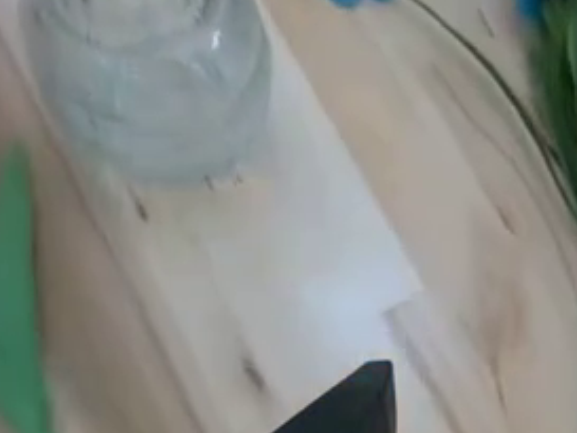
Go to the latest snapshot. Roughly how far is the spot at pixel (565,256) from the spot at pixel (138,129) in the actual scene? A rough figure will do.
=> approx. 17 centimetres
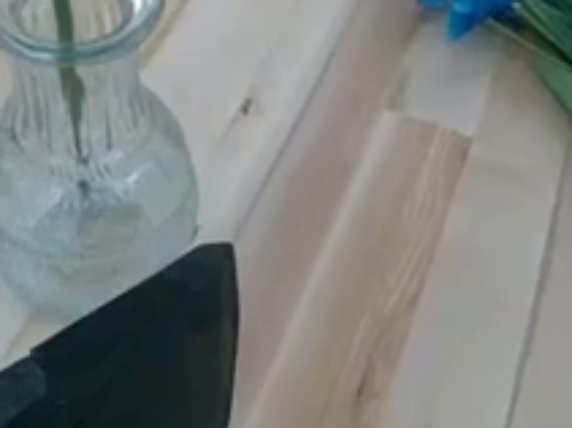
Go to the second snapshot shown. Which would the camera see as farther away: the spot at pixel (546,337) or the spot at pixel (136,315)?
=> the spot at pixel (546,337)
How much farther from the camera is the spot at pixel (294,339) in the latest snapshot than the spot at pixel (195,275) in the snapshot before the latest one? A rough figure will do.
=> 7 centimetres
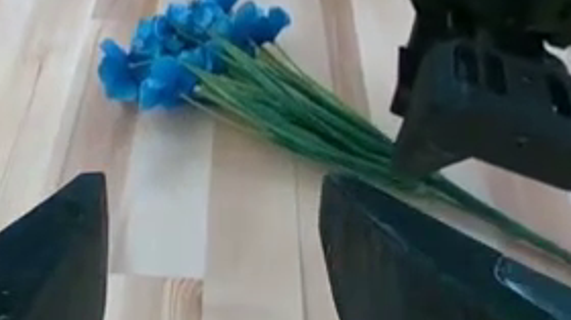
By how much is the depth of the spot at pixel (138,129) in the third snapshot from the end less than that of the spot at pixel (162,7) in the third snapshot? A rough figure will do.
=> 22 centimetres
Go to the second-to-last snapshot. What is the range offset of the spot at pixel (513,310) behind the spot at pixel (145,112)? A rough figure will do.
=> approx. 8 centimetres
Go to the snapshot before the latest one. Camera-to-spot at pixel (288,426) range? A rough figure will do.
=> approx. 32 centimetres
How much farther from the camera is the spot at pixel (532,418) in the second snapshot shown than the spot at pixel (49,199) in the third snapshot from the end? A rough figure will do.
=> 5 centimetres
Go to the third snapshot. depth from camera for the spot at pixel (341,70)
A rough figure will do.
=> approx. 42 centimetres
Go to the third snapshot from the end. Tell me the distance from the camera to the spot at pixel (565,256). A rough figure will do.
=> approx. 27 centimetres
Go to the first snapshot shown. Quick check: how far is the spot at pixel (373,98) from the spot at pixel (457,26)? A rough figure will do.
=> approx. 5 centimetres
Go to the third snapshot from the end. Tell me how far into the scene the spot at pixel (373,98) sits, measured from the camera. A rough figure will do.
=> approx. 30 centimetres
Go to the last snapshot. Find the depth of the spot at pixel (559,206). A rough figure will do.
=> approx. 36 centimetres
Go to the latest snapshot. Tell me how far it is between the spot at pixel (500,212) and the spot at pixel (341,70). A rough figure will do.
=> approx. 13 centimetres
